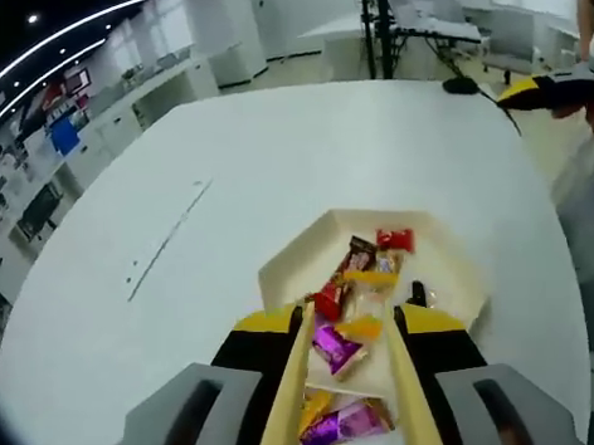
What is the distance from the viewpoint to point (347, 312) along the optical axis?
0.25 m

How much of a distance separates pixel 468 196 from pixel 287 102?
542 millimetres

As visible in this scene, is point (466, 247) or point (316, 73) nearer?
point (466, 247)

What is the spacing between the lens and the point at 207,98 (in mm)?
2812

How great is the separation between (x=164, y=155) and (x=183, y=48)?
474.2 centimetres

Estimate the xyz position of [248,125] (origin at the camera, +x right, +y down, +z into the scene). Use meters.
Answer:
(-0.128, -0.240, 0.633)

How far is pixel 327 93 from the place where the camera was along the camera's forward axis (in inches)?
25.93

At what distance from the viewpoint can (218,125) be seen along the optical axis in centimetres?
69.2

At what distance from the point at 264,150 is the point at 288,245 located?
289 mm

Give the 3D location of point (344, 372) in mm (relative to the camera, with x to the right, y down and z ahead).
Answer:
(35, 131, 202)

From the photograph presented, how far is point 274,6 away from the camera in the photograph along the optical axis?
355.6cm

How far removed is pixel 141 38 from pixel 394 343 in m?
6.40

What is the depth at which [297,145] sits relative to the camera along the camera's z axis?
0.50 metres

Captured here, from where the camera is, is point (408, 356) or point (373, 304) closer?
point (408, 356)

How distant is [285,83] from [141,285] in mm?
3506

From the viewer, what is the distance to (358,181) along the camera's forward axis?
1.257ft

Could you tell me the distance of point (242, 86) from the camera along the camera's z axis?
3788 mm

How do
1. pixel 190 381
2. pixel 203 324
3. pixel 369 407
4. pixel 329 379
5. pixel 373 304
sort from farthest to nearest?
pixel 203 324 > pixel 373 304 > pixel 329 379 > pixel 369 407 > pixel 190 381

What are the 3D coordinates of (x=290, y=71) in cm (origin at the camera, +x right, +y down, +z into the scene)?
(-18.8, -237.0, 373.5)

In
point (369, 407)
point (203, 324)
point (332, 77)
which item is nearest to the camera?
point (369, 407)

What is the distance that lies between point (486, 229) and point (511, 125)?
309 mm

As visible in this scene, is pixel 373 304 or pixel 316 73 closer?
pixel 373 304

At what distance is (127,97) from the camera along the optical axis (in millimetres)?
2333
